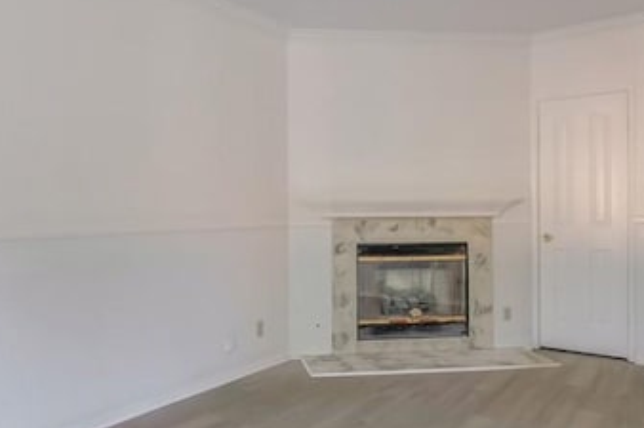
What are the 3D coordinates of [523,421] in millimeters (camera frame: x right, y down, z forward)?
(1049, 1102, 3188)

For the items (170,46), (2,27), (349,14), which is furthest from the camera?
(349,14)

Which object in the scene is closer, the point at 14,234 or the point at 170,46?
the point at 14,234

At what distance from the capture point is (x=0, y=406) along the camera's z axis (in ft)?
7.98

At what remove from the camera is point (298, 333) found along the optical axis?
441 centimetres

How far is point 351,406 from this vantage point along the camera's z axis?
336 centimetres

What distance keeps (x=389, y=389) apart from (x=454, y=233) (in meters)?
1.54

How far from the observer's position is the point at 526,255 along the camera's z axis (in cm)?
485

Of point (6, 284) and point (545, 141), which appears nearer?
point (6, 284)

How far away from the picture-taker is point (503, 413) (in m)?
3.30

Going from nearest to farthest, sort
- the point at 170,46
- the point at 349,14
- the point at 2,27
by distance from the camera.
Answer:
the point at 2,27, the point at 170,46, the point at 349,14

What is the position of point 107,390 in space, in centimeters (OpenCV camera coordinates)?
(-113, 93, 293)

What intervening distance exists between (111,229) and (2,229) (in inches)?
23.7

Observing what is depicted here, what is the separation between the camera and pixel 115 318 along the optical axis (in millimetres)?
2987

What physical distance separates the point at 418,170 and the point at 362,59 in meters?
0.97

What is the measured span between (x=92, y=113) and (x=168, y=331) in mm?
1326

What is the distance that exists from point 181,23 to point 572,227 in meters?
3.29

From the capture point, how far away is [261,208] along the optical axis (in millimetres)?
4125

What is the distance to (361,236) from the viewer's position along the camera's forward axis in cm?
457

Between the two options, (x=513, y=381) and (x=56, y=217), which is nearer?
(x=56, y=217)

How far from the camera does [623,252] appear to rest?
4505mm

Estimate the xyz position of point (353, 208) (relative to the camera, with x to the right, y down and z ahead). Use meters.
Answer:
(0.22, -0.04, 4.47)

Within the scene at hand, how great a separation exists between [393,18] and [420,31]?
1.40ft
